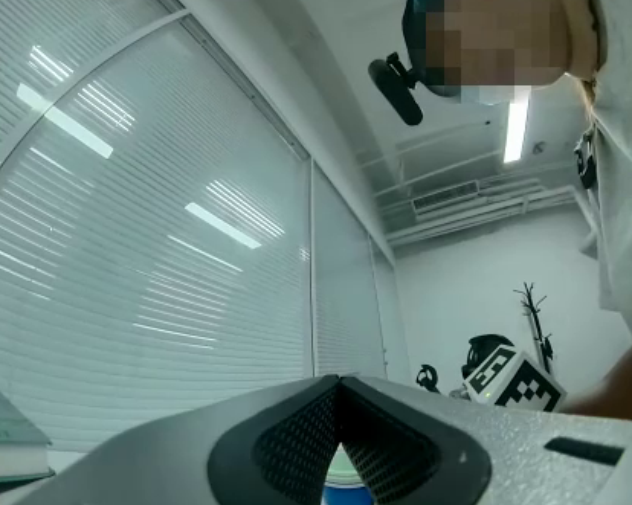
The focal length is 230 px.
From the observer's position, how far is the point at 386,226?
3.430m

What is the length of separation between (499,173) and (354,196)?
234.0cm

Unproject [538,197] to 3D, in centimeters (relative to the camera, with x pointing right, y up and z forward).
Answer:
(291.7, 77.3, 219.5)

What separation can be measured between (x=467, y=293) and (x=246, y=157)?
304.7 centimetres

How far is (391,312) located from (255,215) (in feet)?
6.490

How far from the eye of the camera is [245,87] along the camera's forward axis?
104.2cm

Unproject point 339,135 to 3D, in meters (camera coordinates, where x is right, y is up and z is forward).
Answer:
(0.242, 1.316, 2.402)

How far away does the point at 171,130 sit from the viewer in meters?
0.631

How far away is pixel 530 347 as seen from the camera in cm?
194.2

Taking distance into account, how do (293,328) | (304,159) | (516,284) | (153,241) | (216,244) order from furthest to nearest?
(516,284)
(304,159)
(293,328)
(216,244)
(153,241)

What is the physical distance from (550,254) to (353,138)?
3.099 meters

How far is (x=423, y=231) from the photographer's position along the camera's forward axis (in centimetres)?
298.5

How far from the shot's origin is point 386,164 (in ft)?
9.200

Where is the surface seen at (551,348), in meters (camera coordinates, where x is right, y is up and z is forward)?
(2.745, -1.137, 1.747)

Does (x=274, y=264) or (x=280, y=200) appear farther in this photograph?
(x=280, y=200)

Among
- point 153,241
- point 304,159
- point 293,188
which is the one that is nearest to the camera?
point 153,241

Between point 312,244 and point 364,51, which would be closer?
point 312,244

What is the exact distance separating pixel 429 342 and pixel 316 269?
2314mm

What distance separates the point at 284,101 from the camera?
1334 mm

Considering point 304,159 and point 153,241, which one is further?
point 304,159

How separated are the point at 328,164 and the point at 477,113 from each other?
1933 millimetres

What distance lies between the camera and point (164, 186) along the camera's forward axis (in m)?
0.584

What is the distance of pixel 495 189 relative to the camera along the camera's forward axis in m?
2.537
